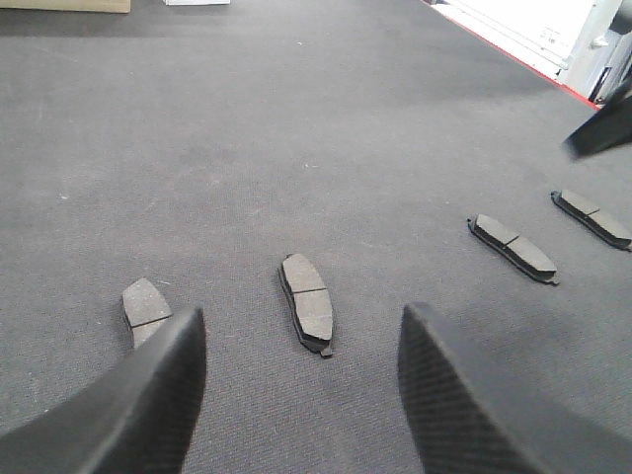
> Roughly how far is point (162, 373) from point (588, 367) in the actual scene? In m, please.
0.459
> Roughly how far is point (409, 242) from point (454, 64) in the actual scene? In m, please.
0.579
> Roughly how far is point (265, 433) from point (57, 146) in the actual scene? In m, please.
0.412
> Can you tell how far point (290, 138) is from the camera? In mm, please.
659
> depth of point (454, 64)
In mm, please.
968
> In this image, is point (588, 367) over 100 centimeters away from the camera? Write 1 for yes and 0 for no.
0
